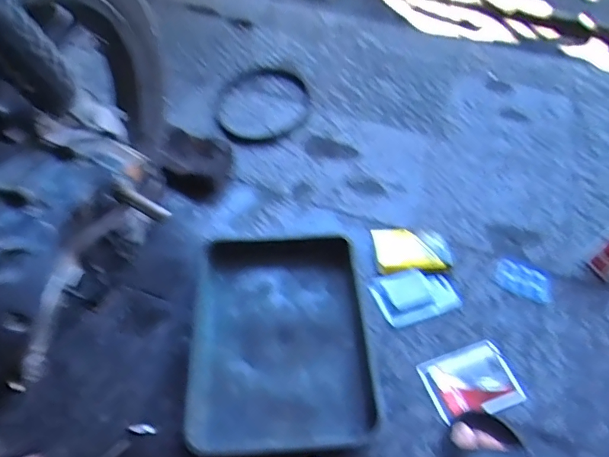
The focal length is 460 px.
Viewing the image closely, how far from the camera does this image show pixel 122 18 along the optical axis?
0.657 meters

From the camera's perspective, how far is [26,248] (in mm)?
396

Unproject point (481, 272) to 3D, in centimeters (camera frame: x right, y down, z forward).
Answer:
(31.7, 7.9, 81.9)

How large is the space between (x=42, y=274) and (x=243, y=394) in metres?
0.368

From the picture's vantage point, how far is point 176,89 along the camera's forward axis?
1092mm

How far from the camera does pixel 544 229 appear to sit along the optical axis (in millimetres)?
869

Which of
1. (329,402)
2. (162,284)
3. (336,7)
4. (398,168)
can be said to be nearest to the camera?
(329,402)

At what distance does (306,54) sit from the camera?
1.249m

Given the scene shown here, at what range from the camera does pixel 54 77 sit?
0.453m

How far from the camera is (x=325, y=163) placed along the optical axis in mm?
981

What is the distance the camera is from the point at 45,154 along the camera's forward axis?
46.9 cm

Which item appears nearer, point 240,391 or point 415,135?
point 240,391

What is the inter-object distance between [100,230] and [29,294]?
10.3 cm

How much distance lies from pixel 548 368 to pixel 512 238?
25.1 cm

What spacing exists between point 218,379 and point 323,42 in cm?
97.0

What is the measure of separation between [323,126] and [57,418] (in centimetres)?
76.1

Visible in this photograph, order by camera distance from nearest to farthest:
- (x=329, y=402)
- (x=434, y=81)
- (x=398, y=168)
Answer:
(x=329, y=402) → (x=398, y=168) → (x=434, y=81)

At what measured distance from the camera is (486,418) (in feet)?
2.127

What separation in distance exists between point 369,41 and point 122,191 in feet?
3.435

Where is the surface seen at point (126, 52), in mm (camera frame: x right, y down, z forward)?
(-269, -266, 690)

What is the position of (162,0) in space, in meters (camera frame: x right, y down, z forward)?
(-0.443, -0.710, 1.422)

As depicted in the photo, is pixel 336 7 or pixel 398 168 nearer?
pixel 398 168

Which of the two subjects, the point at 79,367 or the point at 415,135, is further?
the point at 415,135
